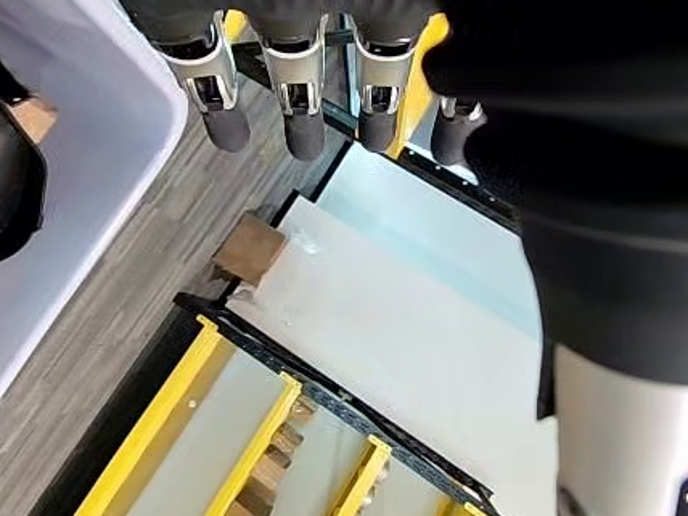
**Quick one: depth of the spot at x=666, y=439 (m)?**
Roughly 0.063 m.

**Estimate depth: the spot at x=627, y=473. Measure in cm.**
Roughly 6.8 cm.

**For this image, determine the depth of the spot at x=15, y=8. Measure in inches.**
Roughly 13.0 in.

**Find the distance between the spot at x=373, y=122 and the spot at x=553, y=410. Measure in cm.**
Roughly 11.7 cm.

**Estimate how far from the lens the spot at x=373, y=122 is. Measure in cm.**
Roughly 17.0 cm.

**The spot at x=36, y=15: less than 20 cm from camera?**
No.

